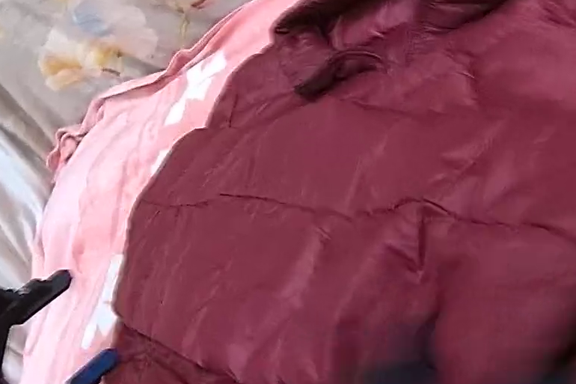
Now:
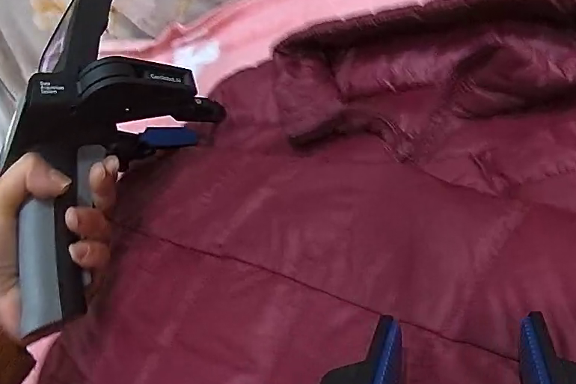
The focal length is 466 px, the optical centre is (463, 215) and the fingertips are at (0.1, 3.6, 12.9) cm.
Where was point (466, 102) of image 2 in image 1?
[436, 20]
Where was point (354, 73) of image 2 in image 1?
[346, 33]
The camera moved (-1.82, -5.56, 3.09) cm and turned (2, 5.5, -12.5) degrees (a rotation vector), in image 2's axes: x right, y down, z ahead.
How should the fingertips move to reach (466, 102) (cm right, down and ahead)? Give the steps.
Match in image 1: (436, 20)
Lens distortion: too large to triangulate
Depth: about 24.3 cm
Right of the camera = (x - centre x) * depth / focal length = (466 - 463) * 24.3 / 466 = 0.2 cm
Down from the camera = (y - centre y) * depth / focal length = (102 - 215) * 24.3 / 466 = -5.9 cm
Offset = (right, down, depth) - fingertips = (0.2, -5.9, 24.3) - (0.1, 3.6, 12.9) = (0.1, -9.5, 11.4) cm
Between the fingers? no
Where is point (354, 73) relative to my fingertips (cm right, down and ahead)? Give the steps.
Match in image 1: (346, 33)
Lens distortion: too large to triangulate
Depth: about 31.3 cm
Right of the camera: about -7.7 cm
Down from the camera: about -10.0 cm
Offset = (right, down, depth) - fingertips = (-7.7, -10.0, 31.3) - (0.1, 3.6, 12.9) = (-7.8, -13.6, 18.4) cm
Between the fingers? no
